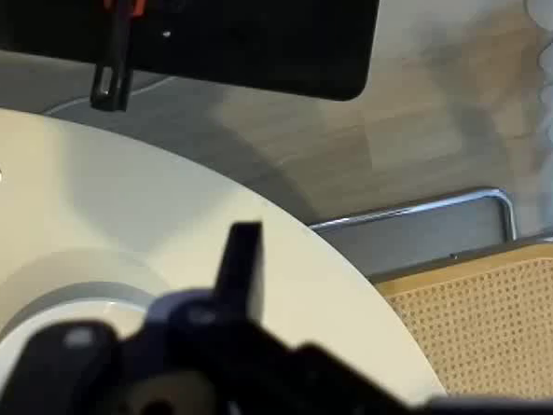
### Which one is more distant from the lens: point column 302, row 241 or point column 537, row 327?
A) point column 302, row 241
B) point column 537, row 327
B) point column 537, row 327

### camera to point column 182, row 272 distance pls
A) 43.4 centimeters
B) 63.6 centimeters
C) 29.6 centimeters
B) 63.6 centimeters

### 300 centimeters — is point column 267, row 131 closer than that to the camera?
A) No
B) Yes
B) Yes

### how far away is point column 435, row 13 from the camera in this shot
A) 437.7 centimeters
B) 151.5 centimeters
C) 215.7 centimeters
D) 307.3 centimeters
B) 151.5 centimeters

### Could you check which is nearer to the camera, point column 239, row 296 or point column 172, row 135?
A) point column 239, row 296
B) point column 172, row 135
A) point column 239, row 296

